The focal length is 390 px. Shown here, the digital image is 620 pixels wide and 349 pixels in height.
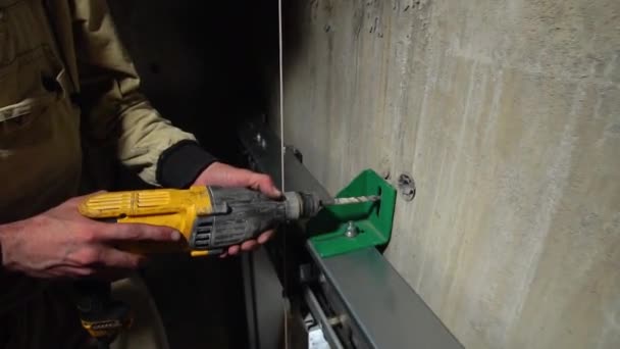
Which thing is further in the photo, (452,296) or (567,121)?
(452,296)

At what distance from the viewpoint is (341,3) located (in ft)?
1.98

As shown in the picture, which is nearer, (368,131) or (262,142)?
(368,131)

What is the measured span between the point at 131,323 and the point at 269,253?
1.12ft

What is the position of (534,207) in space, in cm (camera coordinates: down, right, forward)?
(3, 19, 34)

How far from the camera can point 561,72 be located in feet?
0.98

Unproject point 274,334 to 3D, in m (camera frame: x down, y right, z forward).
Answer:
(0.52, -0.11, 1.27)

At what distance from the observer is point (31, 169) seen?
59cm

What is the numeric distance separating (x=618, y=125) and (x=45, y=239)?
62 cm

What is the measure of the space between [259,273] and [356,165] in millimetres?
652

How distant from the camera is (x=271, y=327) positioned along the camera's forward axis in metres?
1.27

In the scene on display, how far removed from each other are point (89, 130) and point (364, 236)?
1.97 feet

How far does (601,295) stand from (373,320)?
0.85 feet

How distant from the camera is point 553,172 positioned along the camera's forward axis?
319 millimetres

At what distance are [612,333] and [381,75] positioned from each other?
14.7 inches

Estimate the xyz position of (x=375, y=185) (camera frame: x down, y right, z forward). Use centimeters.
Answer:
(2, 10, 59)

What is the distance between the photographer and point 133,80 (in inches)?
30.9

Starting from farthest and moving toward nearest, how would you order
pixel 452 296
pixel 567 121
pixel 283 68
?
pixel 283 68 → pixel 452 296 → pixel 567 121

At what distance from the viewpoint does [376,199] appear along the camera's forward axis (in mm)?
603

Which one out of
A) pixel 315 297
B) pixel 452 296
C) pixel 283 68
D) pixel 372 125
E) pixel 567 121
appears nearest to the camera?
pixel 567 121

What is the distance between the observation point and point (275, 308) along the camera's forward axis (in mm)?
1206

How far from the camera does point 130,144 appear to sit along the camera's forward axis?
785 mm

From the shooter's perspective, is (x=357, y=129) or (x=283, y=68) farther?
(x=283, y=68)
